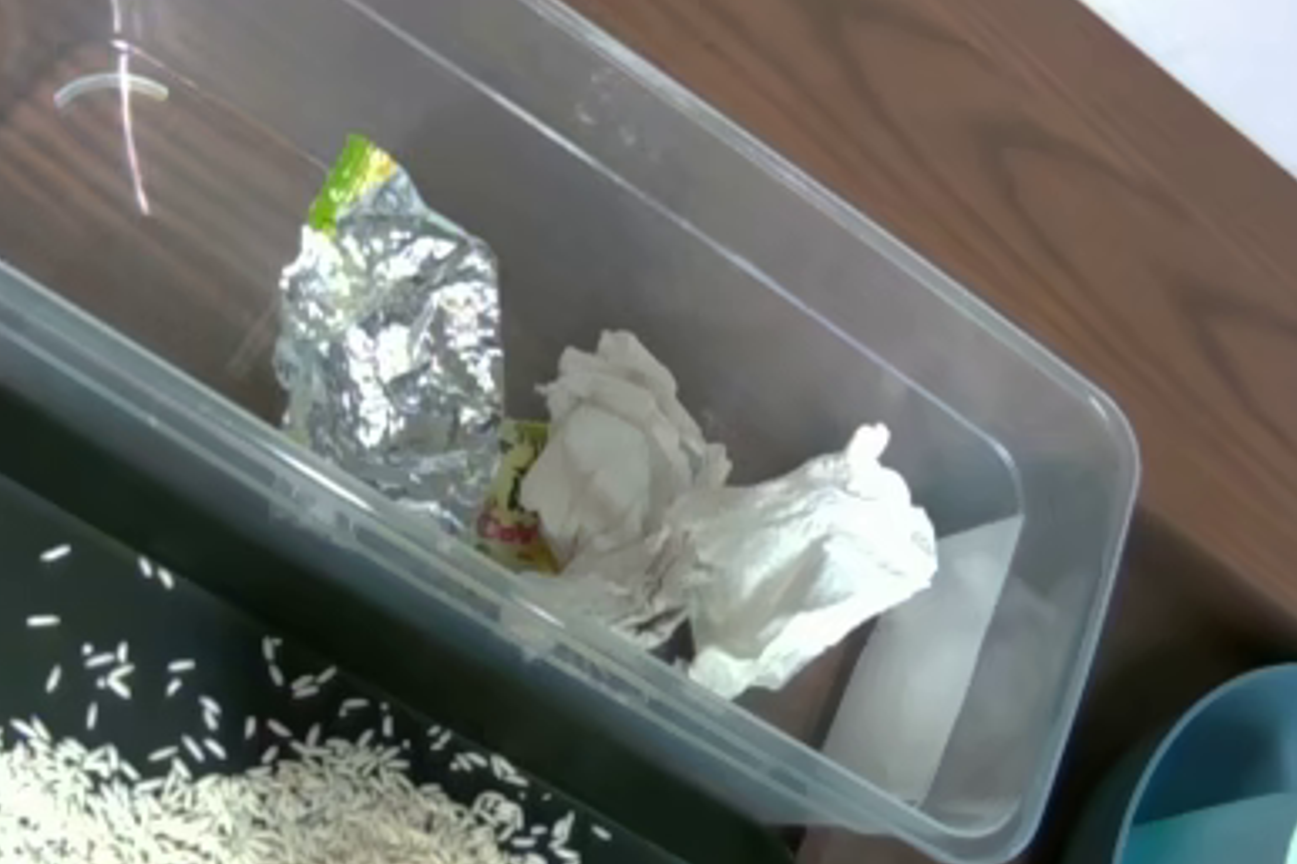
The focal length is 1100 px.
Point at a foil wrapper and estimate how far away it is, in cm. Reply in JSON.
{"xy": [391, 277], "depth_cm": 28.4}
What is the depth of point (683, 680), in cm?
22.3
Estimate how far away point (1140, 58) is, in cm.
47.0
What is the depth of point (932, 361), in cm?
29.0
